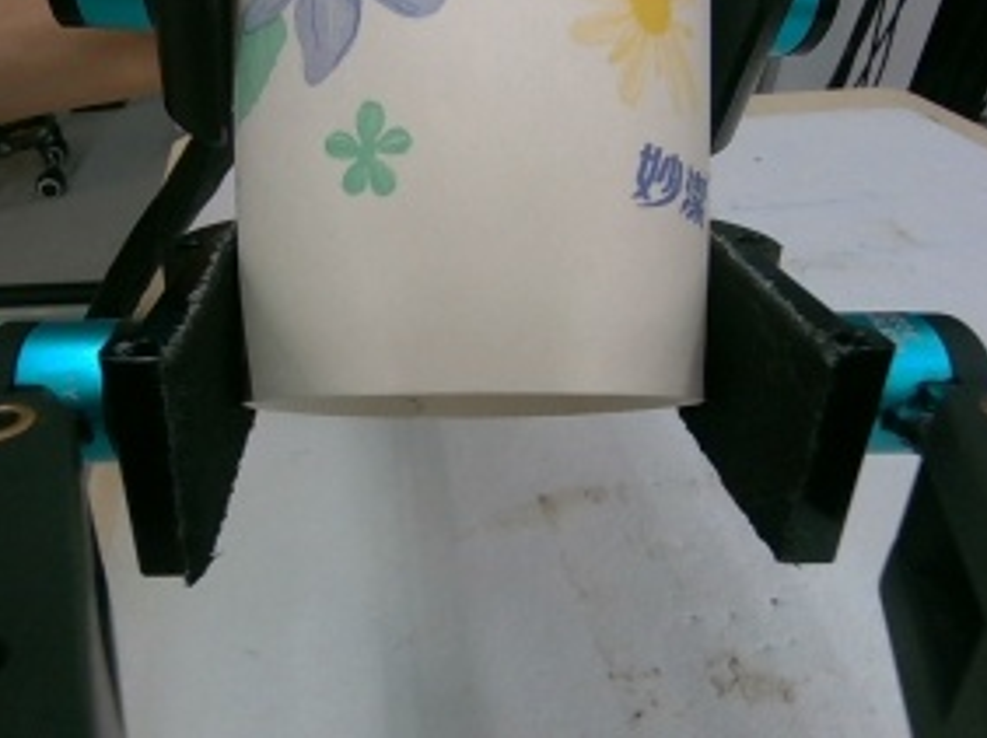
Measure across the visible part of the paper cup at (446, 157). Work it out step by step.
True size ≈ 5.4 cm
Edge pixels: (239, 157), (708, 157)
Apparent size = 708 - 239 = 469 px
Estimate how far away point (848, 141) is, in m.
0.495
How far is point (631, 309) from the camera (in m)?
0.081
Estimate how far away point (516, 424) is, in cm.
28.3
